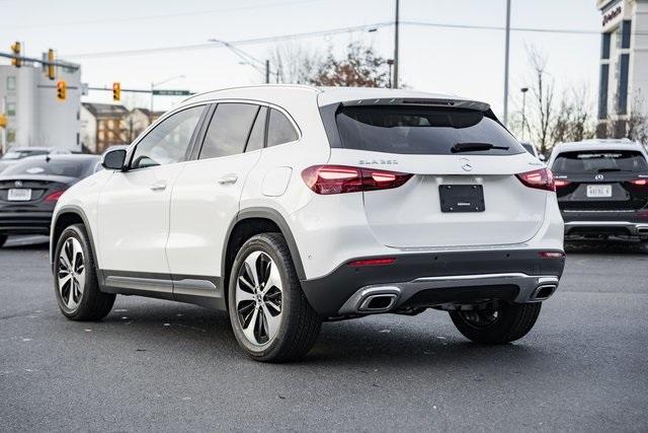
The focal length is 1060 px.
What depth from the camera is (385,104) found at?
6.46m

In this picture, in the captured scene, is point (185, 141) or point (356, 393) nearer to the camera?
point (356, 393)

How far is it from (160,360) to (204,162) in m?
1.37

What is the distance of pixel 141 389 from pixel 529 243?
2490mm

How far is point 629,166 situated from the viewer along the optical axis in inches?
592

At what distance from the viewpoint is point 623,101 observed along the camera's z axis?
197 ft

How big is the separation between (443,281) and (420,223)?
0.36 m

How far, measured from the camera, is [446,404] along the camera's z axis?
18.0 ft

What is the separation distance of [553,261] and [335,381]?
63.4 inches

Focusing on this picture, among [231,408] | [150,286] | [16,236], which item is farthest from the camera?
[16,236]

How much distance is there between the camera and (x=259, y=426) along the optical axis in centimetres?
503

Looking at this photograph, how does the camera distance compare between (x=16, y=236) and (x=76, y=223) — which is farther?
(x=16, y=236)

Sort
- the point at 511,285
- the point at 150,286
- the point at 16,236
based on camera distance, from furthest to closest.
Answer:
the point at 16,236
the point at 150,286
the point at 511,285

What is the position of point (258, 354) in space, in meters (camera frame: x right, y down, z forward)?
(-0.40, 0.85, 6.50)

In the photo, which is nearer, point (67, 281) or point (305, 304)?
point (305, 304)

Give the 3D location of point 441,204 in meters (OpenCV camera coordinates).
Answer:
(0.70, -0.07, 6.26)

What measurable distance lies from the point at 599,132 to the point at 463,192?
1686 inches

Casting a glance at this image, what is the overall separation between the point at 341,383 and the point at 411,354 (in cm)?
107

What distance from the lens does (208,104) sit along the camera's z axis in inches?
297

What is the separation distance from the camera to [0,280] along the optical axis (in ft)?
38.7

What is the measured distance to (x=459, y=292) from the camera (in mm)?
6262

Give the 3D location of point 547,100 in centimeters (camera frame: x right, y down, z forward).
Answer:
(979, -506, 4644)

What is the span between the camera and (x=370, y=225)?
604 centimetres
